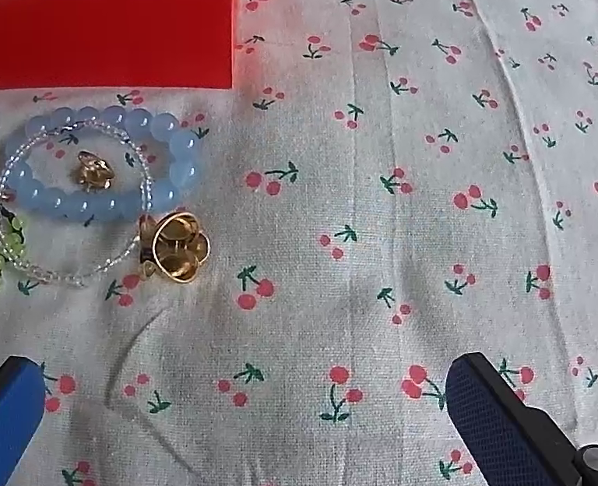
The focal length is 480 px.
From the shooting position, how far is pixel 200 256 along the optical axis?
0.526ft

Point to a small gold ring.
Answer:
(95, 170)

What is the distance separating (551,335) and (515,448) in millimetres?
102

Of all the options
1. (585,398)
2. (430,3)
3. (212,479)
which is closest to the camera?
(212,479)

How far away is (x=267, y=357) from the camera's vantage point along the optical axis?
0.481 feet

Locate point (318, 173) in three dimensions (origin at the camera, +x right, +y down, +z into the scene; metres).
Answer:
(0.007, -0.026, 0.176)

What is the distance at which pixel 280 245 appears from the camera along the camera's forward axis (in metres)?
0.166

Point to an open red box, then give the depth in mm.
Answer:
[59,39], 159 mm

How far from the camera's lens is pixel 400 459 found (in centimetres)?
13.4

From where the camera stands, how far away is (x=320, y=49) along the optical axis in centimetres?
20.5

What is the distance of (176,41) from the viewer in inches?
6.57

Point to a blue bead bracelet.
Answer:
(70, 199)

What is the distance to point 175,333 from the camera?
149 mm

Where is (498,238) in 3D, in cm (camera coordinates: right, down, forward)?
(7.8, -0.1, 17.5)

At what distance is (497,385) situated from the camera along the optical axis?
0.090 meters

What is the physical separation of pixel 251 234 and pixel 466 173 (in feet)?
0.294

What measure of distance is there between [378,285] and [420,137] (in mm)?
67

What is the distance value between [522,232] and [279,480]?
0.128 meters

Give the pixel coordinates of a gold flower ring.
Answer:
(171, 250)

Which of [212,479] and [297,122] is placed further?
[297,122]

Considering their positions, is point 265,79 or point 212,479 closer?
point 212,479
